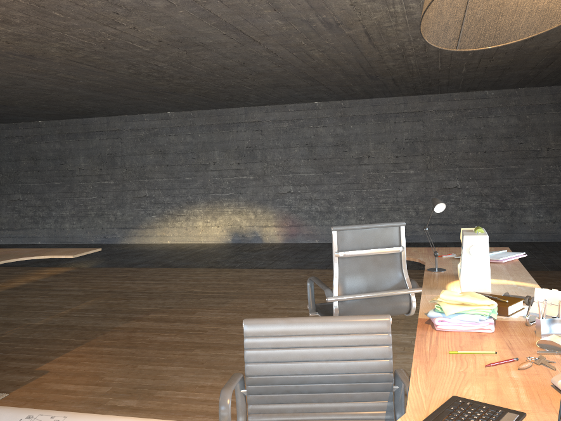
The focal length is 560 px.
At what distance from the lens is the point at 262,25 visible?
4460mm

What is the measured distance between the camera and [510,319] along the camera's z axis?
85.8 inches

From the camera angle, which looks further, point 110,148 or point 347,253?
point 110,148

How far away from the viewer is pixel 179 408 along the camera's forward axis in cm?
336

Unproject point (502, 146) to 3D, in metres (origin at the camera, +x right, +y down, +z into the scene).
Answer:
(3.80, -1.08, 9.40)

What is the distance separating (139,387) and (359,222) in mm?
6953

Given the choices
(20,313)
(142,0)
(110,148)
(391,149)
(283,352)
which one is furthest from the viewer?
(110,148)

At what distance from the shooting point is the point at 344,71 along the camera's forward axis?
690 centimetres

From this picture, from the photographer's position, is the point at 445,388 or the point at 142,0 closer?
the point at 445,388

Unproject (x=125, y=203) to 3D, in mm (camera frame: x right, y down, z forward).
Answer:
(-3131, -158, 11470)

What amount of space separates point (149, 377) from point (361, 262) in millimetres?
1685

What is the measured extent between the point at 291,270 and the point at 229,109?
442 cm

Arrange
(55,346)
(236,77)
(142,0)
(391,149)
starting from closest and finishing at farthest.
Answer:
(142,0), (55,346), (236,77), (391,149)

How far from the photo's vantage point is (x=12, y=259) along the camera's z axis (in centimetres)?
436

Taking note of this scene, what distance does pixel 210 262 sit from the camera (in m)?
8.77

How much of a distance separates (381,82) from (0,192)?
8.79 m

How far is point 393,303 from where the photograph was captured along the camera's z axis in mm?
3188

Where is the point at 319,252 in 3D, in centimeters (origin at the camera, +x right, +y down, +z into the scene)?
(65, 68, 934)

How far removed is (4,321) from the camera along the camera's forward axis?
548 cm

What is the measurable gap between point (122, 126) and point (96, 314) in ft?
21.4

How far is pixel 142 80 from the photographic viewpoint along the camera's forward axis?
23.1ft

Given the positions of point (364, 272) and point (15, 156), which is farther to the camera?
point (15, 156)

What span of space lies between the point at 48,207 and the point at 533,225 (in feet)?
31.2
